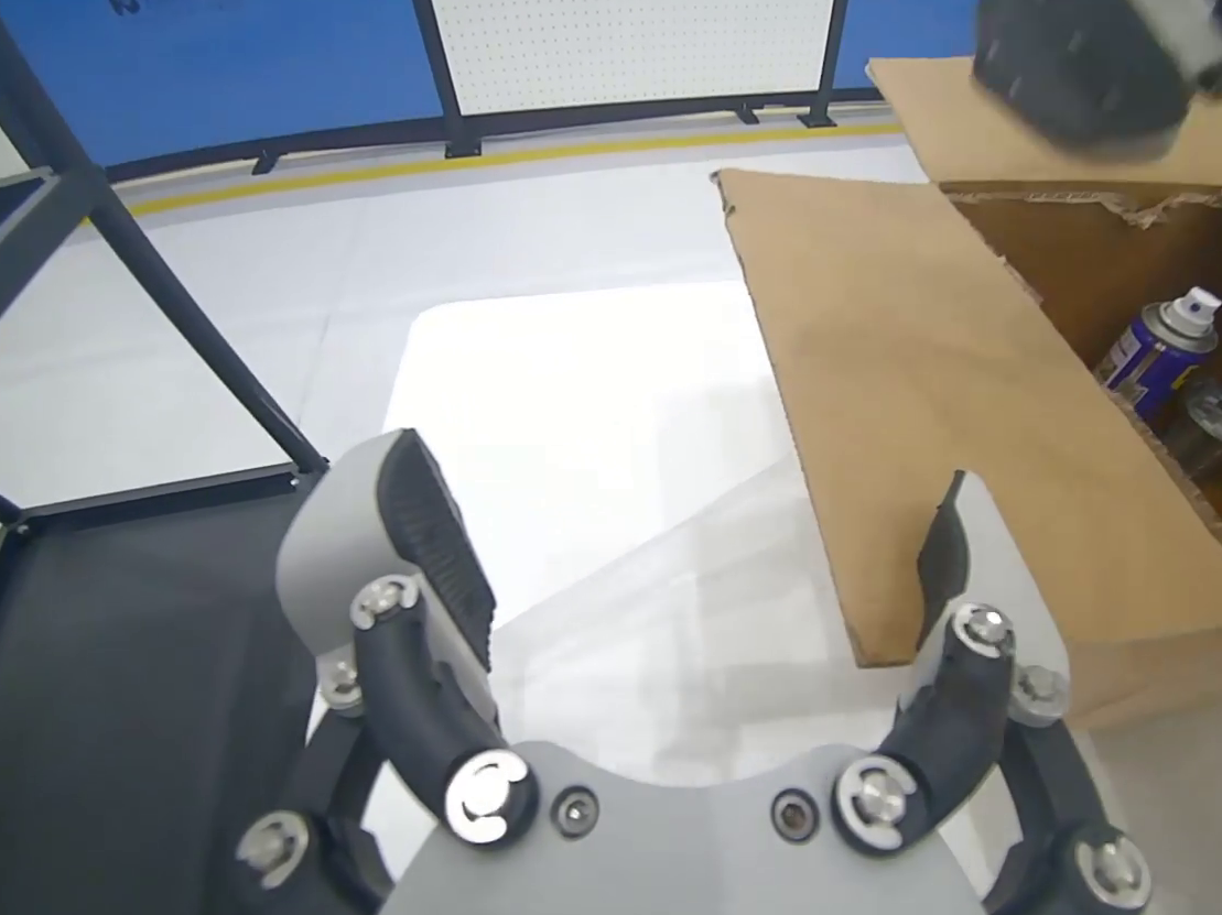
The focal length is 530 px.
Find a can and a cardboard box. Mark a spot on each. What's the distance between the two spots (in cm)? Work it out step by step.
Can: pixel (1170, 337), depth ≈ 28.4 cm
Cardboard box: pixel (936, 329), depth ≈ 19.0 cm
Gap across the image ≈ 18.7 cm
Depth gap = 28.4 - 19.0 = 9.4 cm
Total distance = √(gap across the image² + depth gap²) = √(18.7² + 9.4²) = 20.9 cm
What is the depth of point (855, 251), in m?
0.22
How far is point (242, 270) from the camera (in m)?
1.50
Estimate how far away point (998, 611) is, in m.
0.08
